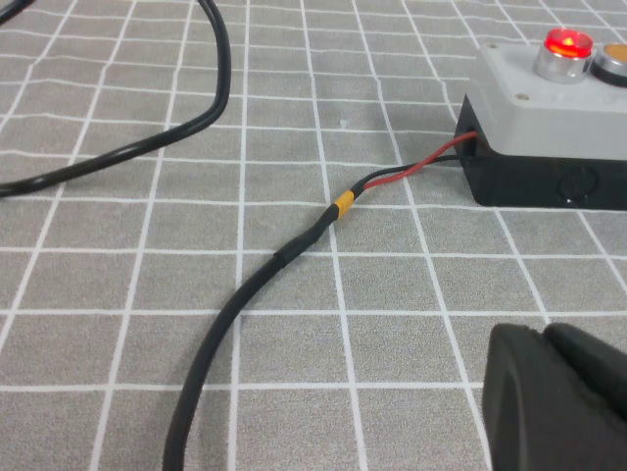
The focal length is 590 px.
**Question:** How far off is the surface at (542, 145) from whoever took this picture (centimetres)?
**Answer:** Estimated at 31.7 centimetres.

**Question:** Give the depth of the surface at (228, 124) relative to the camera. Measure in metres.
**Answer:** About 0.389 metres.

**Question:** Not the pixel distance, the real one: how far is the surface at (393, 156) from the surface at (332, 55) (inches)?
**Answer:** 5.6 inches

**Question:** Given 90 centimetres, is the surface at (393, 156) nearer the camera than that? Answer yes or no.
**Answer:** yes

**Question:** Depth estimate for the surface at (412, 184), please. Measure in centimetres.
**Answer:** Depth: 35.4 centimetres.

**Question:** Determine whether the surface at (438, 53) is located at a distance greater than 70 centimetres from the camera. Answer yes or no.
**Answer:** no

